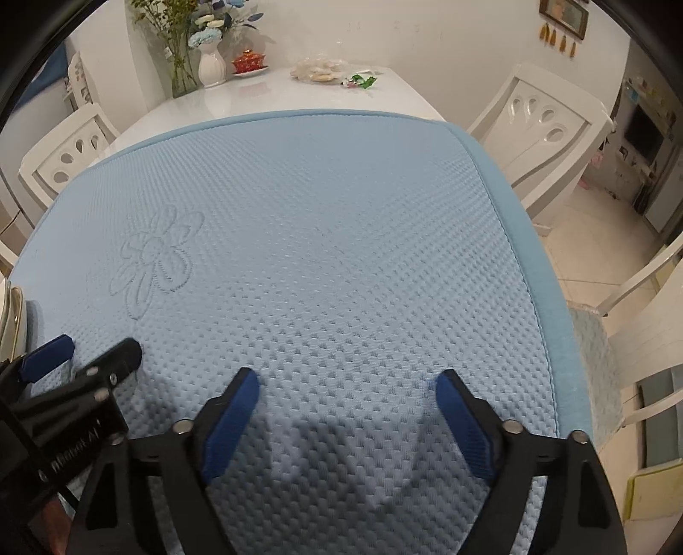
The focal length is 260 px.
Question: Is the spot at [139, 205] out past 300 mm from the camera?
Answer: no

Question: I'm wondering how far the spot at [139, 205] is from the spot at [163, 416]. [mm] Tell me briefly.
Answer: Straight-line distance, the spot at [163, 416] to the spot at [139, 205]: 210 mm.

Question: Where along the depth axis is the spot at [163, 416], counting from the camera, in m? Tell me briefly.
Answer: Measured from the camera, the spot at [163, 416] is 0.103 m away.

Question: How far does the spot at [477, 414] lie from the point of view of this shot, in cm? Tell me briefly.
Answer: From the lens, the spot at [477, 414] is about 7.5 cm away.

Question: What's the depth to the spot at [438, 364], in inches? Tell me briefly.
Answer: Relative to the camera, the spot at [438, 364] sits at a depth of 4.8 in.

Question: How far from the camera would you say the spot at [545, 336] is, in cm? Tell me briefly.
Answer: The spot at [545, 336] lies at roughly 12.9 cm from the camera.

